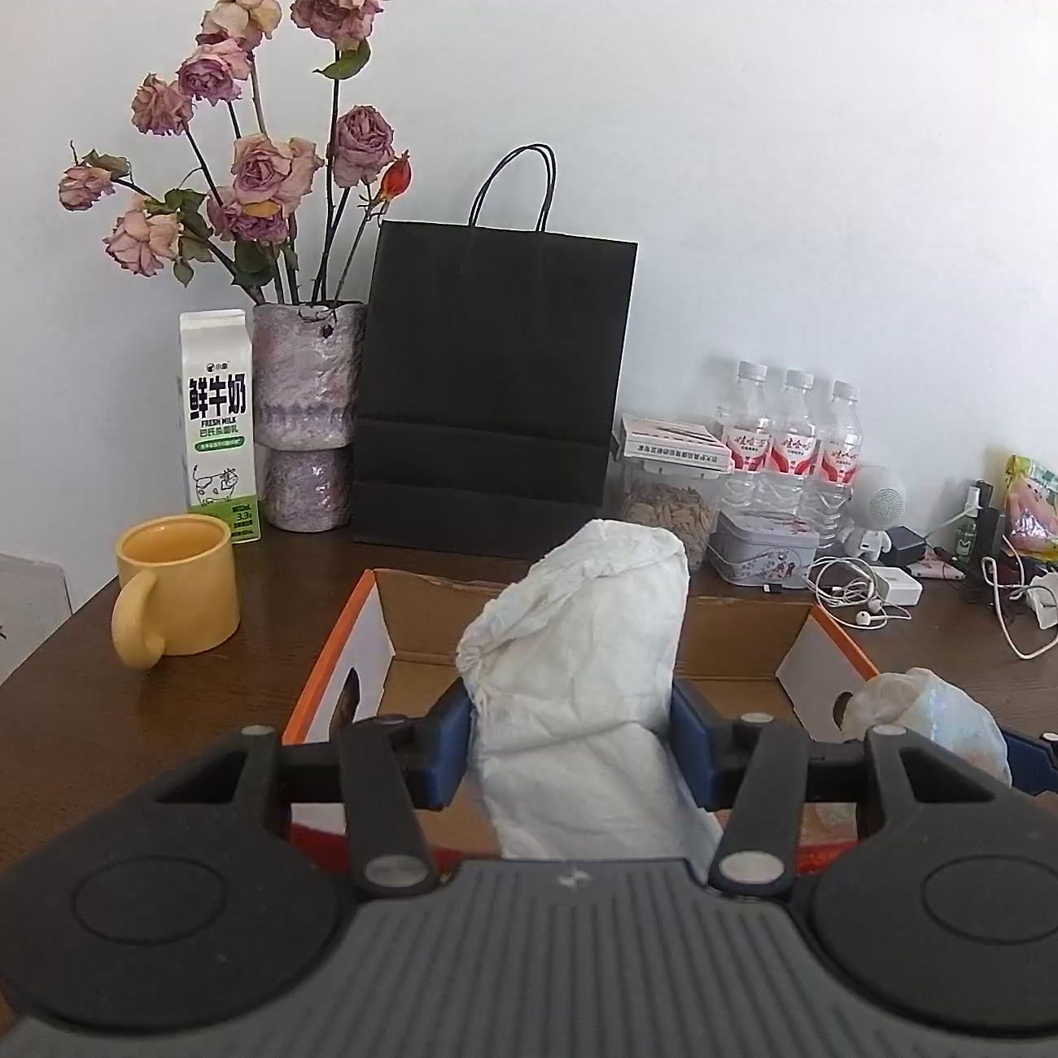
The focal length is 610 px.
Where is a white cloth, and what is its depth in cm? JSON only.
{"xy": [568, 662], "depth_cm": 13.4}
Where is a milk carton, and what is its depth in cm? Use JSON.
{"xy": [215, 339], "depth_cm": 48.2}
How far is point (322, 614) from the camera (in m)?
0.468
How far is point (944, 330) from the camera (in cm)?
67.1
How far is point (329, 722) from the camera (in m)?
0.277
